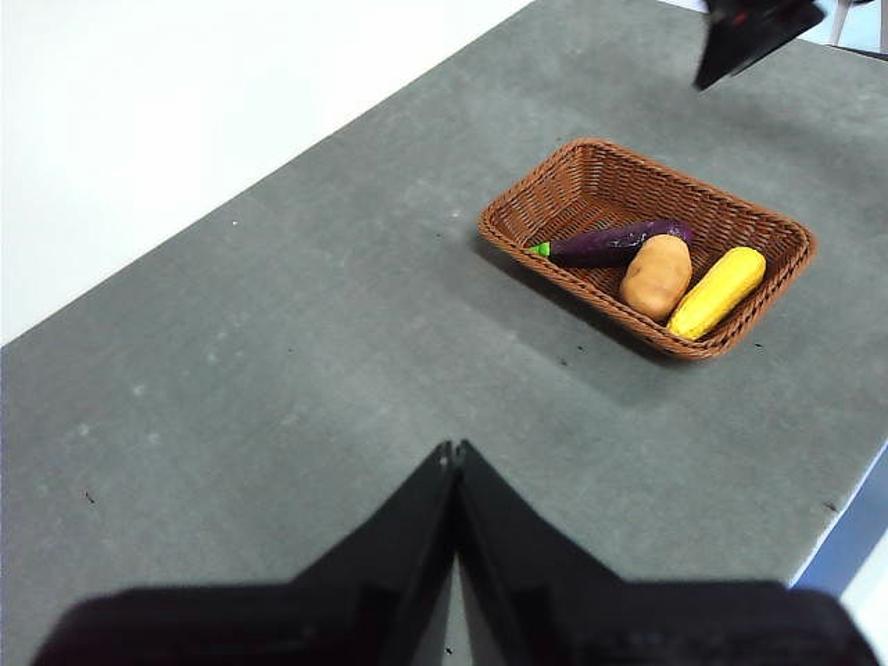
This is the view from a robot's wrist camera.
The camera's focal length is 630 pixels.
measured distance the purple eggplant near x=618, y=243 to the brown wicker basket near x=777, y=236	0.147 metres.
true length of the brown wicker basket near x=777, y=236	0.285 metres.
